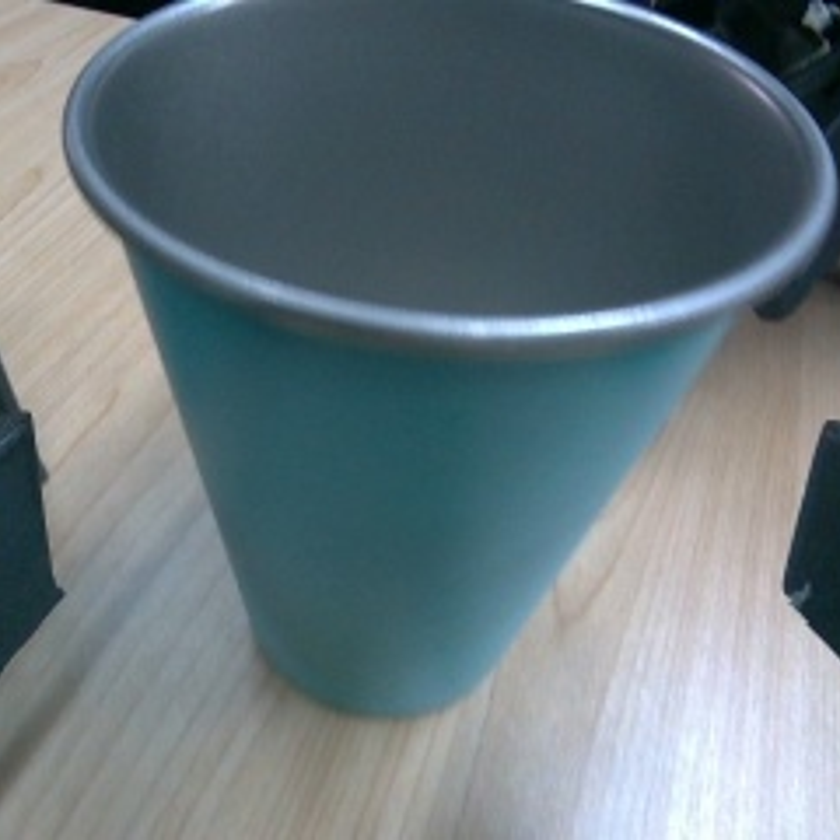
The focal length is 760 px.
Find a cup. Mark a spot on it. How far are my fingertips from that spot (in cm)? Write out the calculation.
Where the fingertips would meet: at (411, 471), depth ≈ 11.4 cm
Cup: at (428, 369), depth ≈ 6.5 cm
Forward = object depth - fingertip depth = 6.5 - 11.4 = -4.9 cm
Right of the fingertips ≈ -0.3 cm
Down from the fingertips ≈ -1.2 cm
Total distance = sqrt(forward^2 + right^2 + down^2) = sqrt((-4.9)^2 + (-0.3)^2 + (-1.2)^2) = 5.1 cm
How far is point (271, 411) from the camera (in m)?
0.077
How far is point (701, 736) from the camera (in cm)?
15.0
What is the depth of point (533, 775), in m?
0.145
